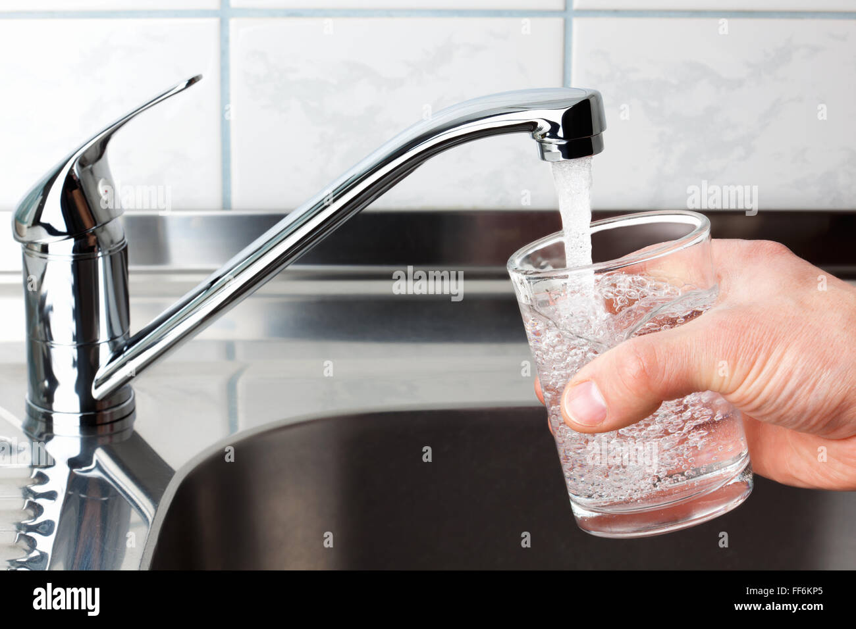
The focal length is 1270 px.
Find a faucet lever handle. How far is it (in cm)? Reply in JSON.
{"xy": [77, 187], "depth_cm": 53.0}
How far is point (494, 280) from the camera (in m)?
0.724
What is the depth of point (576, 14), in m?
0.692
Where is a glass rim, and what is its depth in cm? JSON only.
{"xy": [625, 259], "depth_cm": 44.3}
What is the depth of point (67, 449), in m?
0.564
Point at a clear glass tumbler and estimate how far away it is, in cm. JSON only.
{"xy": [608, 316], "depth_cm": 46.7}
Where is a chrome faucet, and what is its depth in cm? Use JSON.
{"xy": [99, 252], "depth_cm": 55.0}
